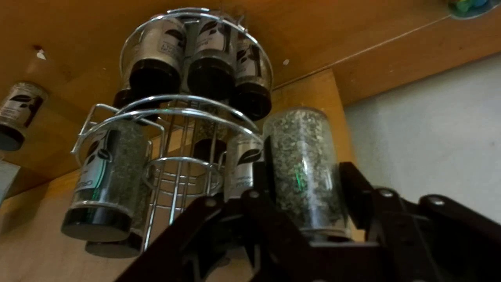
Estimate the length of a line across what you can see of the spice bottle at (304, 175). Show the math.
Real span ≈ 3.5 cm
Opposite edges: (275, 181), (336, 170)
Apparent span = sqrt((336 - 275)^2 + (181 - 170)^2) = 62 px
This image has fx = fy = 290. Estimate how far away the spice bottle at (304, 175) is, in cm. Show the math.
Depth = focal length * real span / apparent span = 290 * 3.5 / 62 = 16.4 cm
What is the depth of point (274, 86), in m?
0.418
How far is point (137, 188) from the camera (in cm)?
23.5
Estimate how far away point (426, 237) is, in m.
0.116
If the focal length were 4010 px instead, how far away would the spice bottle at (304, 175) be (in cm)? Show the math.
Depth = focal length * real span / apparent span = 4010 * 3.5 / 62 = 226.4 cm
